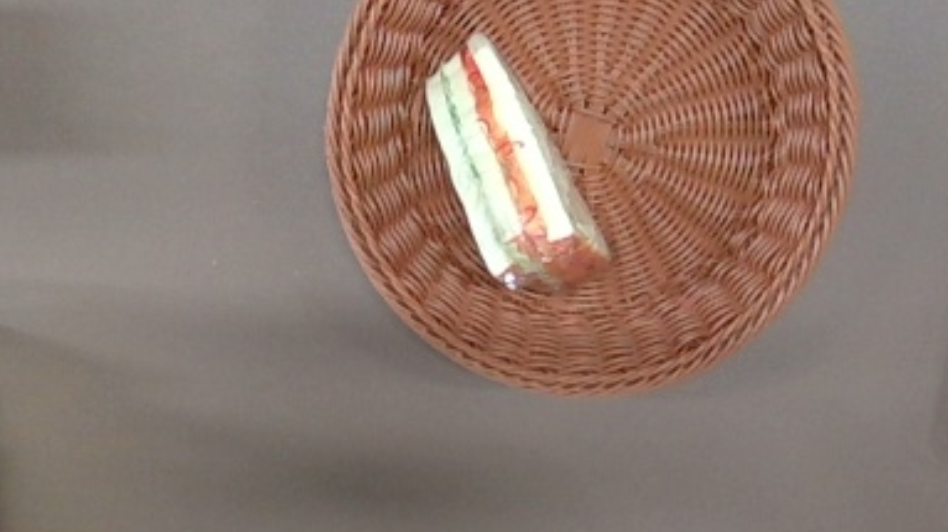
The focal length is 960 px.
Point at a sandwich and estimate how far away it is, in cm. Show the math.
Pixel: (516, 167)
Edge pixels: (448, 61), (561, 286)
Size in the image = √((561 − 448)² + (286 − 61)²) = 252 px
Real size ≈ 14.2 cm
Distance = focal length × real size ÷ size in the image = 960 × 14.2 ÷ 252 = 54.1 cm
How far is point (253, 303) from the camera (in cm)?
62.4
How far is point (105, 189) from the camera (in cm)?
60.5
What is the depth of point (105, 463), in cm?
66.1
